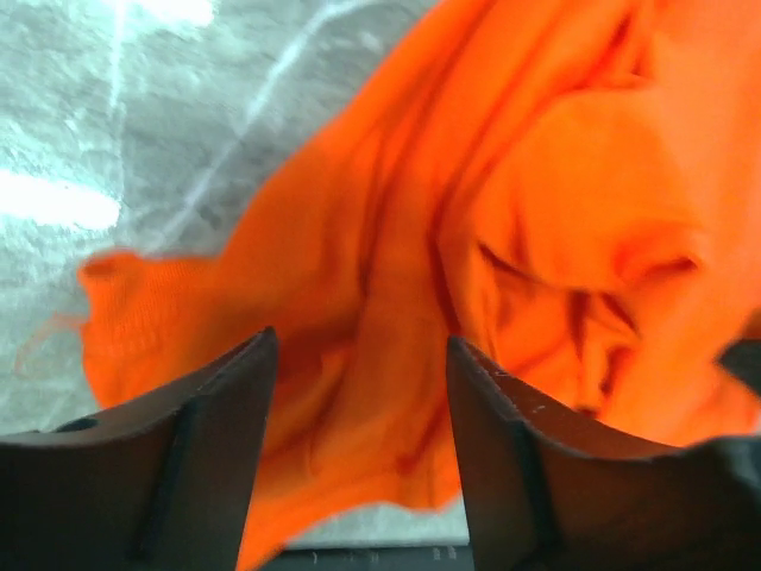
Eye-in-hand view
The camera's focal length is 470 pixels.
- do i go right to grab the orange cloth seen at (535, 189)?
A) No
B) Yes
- B
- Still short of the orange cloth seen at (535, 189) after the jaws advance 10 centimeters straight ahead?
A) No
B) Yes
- A
